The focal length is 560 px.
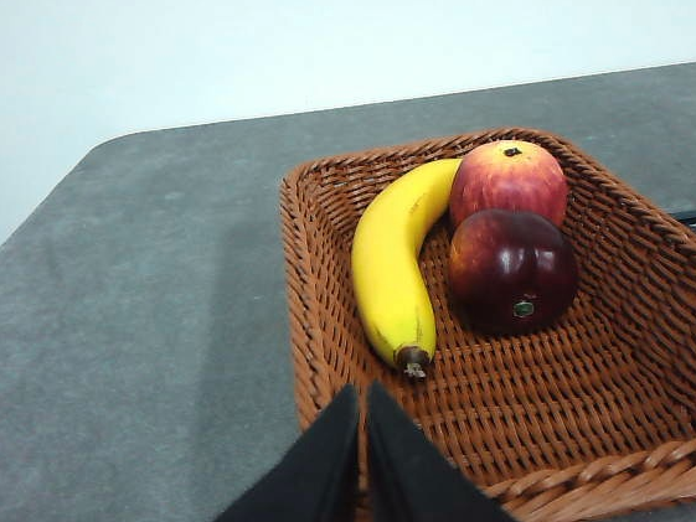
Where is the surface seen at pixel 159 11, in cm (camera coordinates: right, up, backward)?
(-20.7, 27.5, -63.1)

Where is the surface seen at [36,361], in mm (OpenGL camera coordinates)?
(-181, -59, -335)

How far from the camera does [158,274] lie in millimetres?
405

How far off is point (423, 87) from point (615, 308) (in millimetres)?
470

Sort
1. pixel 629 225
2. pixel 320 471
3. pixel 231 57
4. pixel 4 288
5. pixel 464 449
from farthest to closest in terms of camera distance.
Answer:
pixel 231 57 → pixel 4 288 → pixel 629 225 → pixel 464 449 → pixel 320 471

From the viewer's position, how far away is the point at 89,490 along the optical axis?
254 mm

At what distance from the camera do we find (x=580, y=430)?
242 millimetres

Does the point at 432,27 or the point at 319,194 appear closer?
the point at 319,194

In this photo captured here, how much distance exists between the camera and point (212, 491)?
0.808 feet

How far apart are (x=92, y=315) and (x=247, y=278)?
10.0 cm

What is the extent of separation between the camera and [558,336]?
29.4 cm

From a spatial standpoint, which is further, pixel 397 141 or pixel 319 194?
pixel 397 141

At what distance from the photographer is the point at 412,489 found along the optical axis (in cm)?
7.9

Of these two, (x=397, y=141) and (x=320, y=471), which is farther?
(x=397, y=141)

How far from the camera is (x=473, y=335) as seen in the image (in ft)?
0.99

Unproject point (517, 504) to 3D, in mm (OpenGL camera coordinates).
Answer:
(50, -71, -164)

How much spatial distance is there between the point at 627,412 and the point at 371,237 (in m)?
0.15

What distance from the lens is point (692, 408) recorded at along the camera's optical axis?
0.790 feet

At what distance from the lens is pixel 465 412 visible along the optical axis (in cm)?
25.8

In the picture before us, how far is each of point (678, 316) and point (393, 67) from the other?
1.661 feet

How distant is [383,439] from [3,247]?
1.537 feet

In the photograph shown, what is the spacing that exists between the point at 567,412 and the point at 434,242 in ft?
0.51

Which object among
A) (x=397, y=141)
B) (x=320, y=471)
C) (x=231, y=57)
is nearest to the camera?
(x=320, y=471)
